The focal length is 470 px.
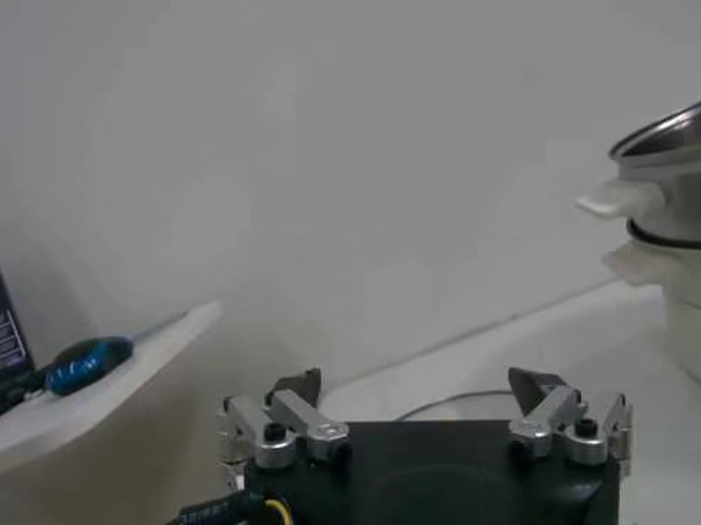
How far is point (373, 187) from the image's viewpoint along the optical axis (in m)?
0.677

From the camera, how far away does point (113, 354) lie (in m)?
0.487

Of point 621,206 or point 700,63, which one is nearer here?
point 621,206

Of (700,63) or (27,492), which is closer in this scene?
(700,63)

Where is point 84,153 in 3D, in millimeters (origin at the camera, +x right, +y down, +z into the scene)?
(-385, -159, 715)

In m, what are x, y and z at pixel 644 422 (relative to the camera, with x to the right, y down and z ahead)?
(0.255, 0.139, 0.382)

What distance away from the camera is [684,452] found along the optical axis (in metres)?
0.333

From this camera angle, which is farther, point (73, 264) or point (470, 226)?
point (73, 264)

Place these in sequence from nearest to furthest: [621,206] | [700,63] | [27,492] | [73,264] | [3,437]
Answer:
[621,206]
[3,437]
[700,63]
[73,264]
[27,492]

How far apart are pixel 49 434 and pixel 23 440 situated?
2.0 cm

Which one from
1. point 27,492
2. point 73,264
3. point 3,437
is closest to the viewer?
point 3,437

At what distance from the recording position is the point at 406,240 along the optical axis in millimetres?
688

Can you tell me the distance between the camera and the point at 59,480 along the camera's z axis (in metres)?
0.842

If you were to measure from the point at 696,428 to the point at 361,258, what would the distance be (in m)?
0.459

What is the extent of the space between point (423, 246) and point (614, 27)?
1.277 ft

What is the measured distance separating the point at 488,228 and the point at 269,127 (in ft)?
1.136

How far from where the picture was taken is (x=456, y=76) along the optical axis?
24.87 inches

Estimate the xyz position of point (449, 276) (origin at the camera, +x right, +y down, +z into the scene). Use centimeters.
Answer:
(14.8, 2.0, 69.2)

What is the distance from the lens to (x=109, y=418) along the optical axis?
31.79 inches

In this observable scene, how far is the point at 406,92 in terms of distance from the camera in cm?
64.4

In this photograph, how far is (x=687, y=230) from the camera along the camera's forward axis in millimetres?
318

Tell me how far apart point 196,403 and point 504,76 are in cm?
68.5

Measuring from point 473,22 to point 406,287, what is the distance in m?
0.378
